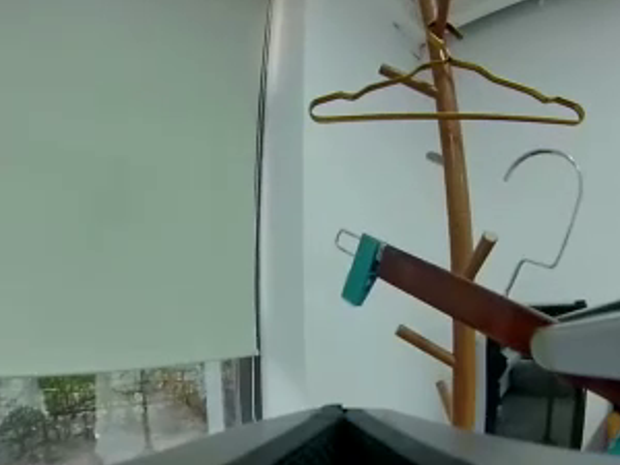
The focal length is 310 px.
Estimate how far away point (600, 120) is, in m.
1.165
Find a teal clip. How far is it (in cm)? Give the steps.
Pixel: (362, 271)
Endpoints: (353, 305), (374, 238)
Span in pixels = sqrt((374 - 353)^2 + (305 - 238)^2) = 70 px
Actual span ≈ 5.9 cm
Depth = focal length * actual span / span in pixels = 310 * 5.9 / 70 = 26.1 cm
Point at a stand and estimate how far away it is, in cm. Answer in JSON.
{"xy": [457, 222], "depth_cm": 40.7}
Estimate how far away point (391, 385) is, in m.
1.211
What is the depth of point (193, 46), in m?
0.946
